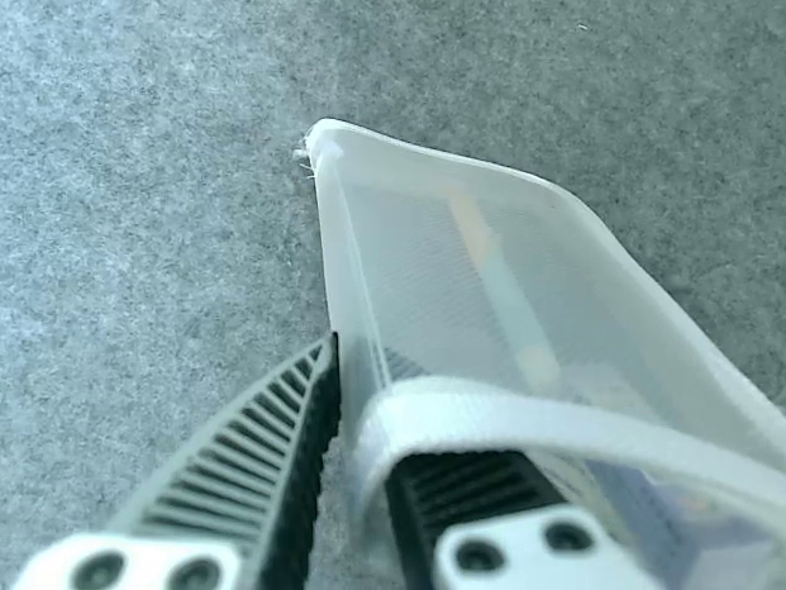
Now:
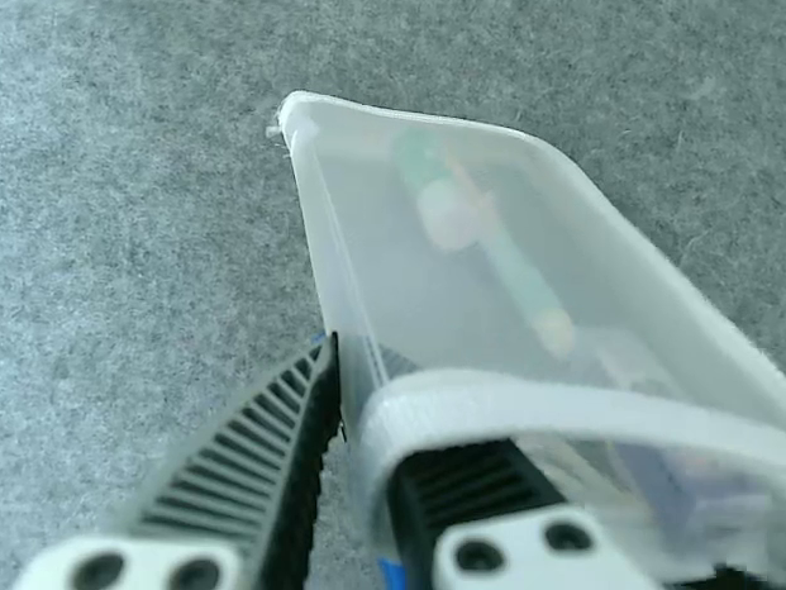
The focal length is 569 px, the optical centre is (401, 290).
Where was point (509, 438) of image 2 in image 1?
on the gripper
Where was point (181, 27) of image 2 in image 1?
[385, 36]
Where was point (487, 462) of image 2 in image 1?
on the gripper
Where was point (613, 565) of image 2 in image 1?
on the gripper
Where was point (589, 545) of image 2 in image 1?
on the gripper
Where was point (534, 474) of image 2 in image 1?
on the gripper
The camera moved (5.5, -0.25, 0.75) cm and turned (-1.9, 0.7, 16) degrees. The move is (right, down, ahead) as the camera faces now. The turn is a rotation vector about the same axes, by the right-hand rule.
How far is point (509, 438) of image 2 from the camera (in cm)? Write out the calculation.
In image 1: it moves with the camera, so can't triangulate
Depth by eye ≈ 8.0 cm
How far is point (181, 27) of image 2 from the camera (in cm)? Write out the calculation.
In image 1: (385, 36)
Lens distortion: small
Corrected for the turn = (385, 36) rotated by (1.9, -0.7, -16) degrees = (305, 28)
Disparity in x = 305 - 181 = 124 px
Pixels from centre = 305 - 401 = -96 px
Depth = (focal length · move right - pixels from centre · move ahead) / disparity = (569 · 5.5 - (-96) · 0.75) / 124 = (3129.5 - (-72)) / 124 = 3201.5 / 124 = 25.8 cm
